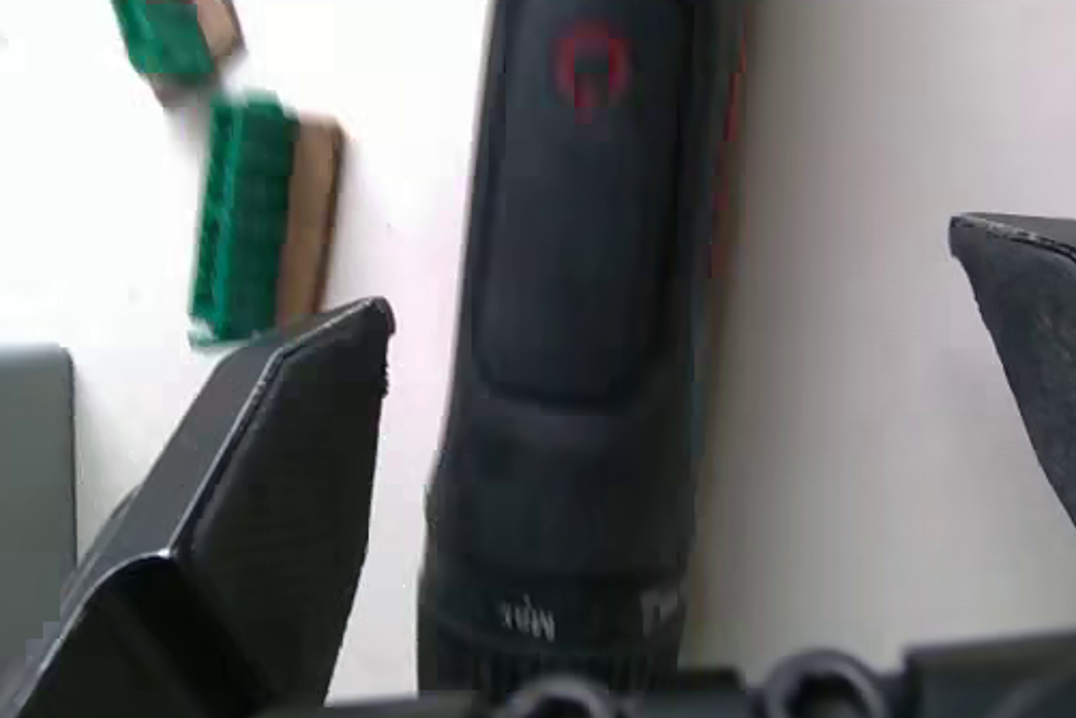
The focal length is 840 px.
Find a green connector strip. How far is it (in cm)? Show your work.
Location: (245, 213)
Opposite edges: (231, 339), (256, 98)
Size in pixels = √((256 - 231)² + (339 - 98)²) = 242 px
Physical size ≈ 4.3 cm
Distance from the camera = focal length × physical size / size in pixels = 840 × 4.3 / 242 = 14.9 cm
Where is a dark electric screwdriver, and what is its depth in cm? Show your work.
Location: (562, 481)
Opposite edges: (472, 197), (711, 221)
Size in pixels = √((711 - 472)² + (221 - 197)²) = 240 px
Physical size ≈ 2.9 cm
Distance from the camera = focal length × physical size / size in pixels = 840 × 2.9 / 240 = 10.2 cm
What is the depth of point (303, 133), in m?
0.15
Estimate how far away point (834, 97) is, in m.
0.12
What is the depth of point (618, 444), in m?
0.10
